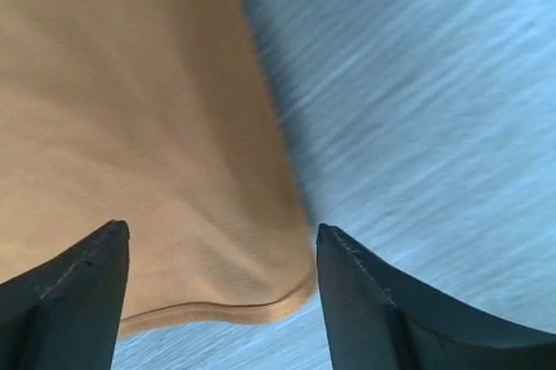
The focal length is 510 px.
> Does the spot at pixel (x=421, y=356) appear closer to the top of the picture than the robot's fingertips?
no
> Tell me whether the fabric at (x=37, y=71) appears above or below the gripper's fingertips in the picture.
above
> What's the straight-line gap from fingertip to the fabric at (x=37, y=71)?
roughly 82 millimetres
